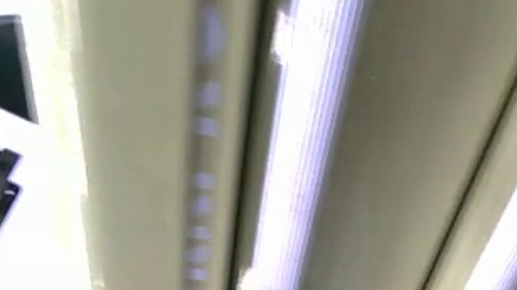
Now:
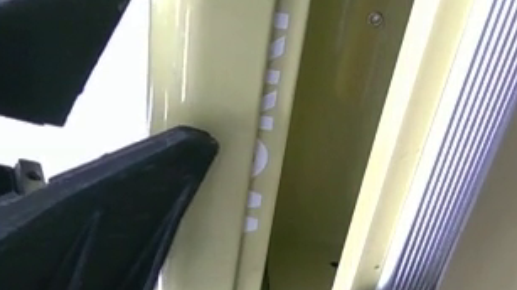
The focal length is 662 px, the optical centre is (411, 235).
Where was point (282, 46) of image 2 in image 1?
[207, 204]
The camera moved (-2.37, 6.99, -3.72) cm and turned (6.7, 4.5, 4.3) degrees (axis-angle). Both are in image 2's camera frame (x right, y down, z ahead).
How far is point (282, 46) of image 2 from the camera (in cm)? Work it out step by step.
In image 1: (207, 204)
Lens distortion: small
With the camera's turn undone = (207, 204) rotated by (-6.7, -4.5, -4.3) degrees = (149, 300)
Shift in y = 300 - 46 = 254 px
Pixels from centre = 300 - 235 = 65 px
Depth = (focal length * move down - pixels from centre * move ahead) / shift = (662 * 6.99 - 65 * (-3.72)) / 254 = (4627.38 - (-241.8)) / 254 = 4869.18 / 254 = 19.2 cm
